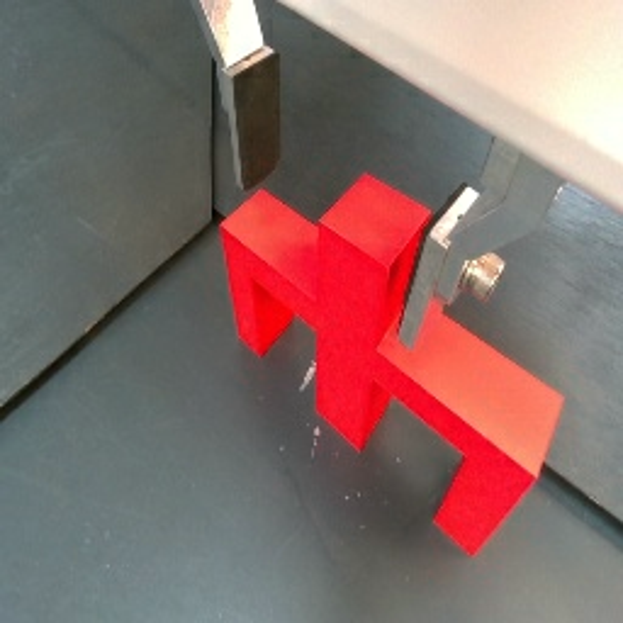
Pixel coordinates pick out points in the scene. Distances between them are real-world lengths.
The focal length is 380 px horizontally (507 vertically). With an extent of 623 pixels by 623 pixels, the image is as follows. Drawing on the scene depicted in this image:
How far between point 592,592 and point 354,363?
13.1cm

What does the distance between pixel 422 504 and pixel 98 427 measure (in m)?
0.176

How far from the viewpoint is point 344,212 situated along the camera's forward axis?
142mm

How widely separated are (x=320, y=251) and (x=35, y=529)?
170 mm

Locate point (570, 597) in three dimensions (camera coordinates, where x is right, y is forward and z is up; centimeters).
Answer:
(11.8, 16.7, -9.4)

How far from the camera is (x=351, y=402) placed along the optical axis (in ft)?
0.604

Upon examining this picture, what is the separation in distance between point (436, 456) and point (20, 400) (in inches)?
9.29

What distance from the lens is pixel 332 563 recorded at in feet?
0.574

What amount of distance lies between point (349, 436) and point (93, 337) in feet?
0.550

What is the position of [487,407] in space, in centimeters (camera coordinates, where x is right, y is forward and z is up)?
(6.7, 13.8, -2.6)

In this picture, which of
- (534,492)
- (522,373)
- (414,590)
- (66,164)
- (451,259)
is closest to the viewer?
(451,259)

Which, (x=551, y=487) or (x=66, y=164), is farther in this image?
(x=66, y=164)

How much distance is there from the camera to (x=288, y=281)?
6.79 inches

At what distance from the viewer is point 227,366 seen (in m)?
0.231

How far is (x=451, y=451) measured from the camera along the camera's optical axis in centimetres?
20.2

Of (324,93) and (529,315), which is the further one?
(324,93)

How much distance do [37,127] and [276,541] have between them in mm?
224

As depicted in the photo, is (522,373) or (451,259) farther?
(522,373)

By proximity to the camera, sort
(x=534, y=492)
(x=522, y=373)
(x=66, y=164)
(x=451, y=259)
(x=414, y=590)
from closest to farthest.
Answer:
(x=451, y=259), (x=522, y=373), (x=414, y=590), (x=534, y=492), (x=66, y=164)

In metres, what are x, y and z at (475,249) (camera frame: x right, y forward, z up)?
(0.046, 0.102, 0.013)

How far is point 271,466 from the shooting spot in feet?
0.653

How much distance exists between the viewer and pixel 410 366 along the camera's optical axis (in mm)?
148

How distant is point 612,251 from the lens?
0.585 ft
